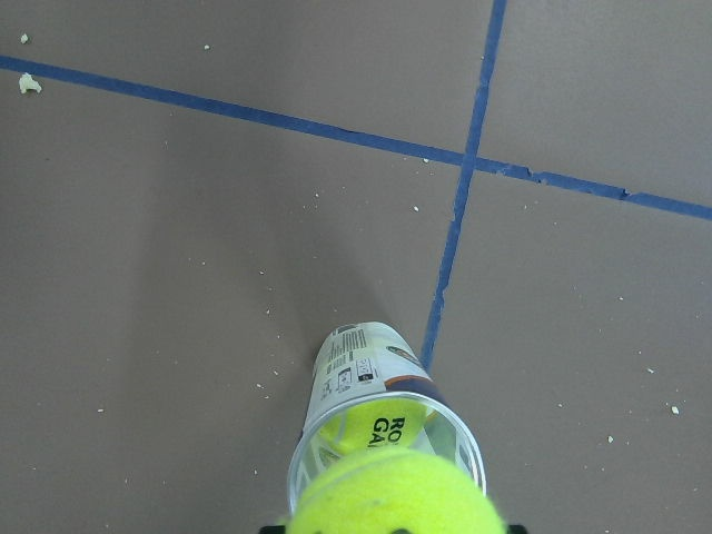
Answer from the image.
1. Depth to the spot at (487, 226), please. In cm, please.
Somewhere near 40.0cm.
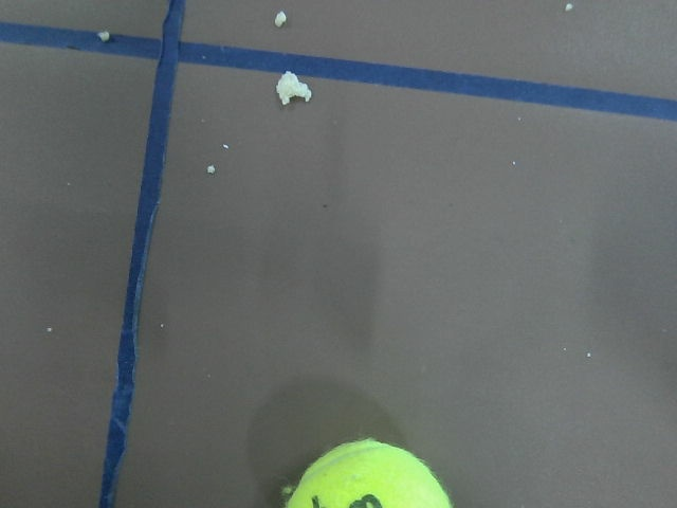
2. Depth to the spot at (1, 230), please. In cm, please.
Somewhere near 23.7cm.
